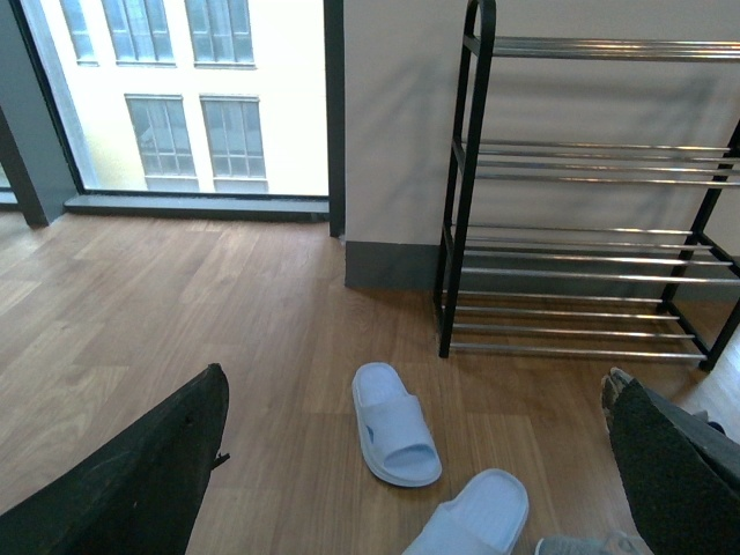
1. Which of the rack and the slipper located at (399, 451) is at the front, depth-wise?
the slipper
2. Jaw opening for the slipper located at (399, 451)?
3.7 inches
